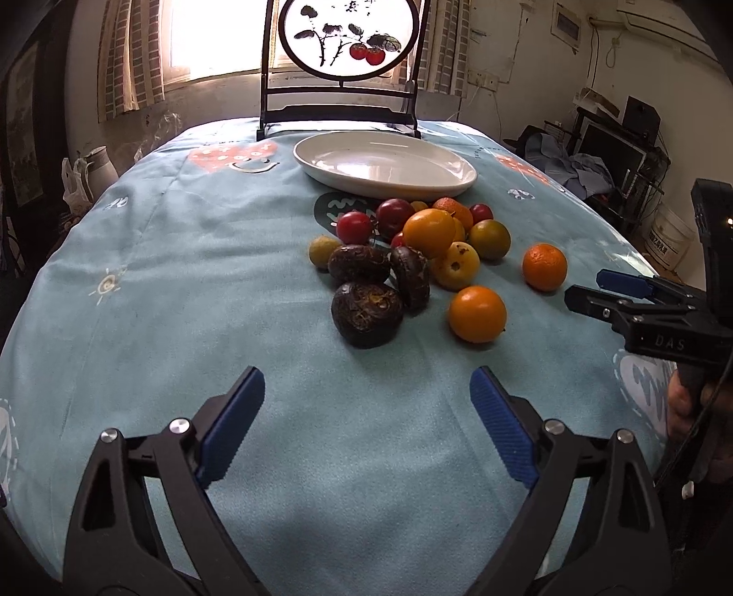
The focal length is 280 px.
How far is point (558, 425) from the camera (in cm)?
6.4
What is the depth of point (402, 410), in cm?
14.0
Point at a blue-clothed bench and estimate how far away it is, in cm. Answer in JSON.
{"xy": [160, 275], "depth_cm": 19.2}
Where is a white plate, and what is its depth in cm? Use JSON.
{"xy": [385, 159], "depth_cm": 41.5}
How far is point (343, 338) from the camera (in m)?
0.17
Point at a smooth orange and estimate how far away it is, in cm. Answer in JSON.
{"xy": [478, 313], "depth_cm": 16.2}
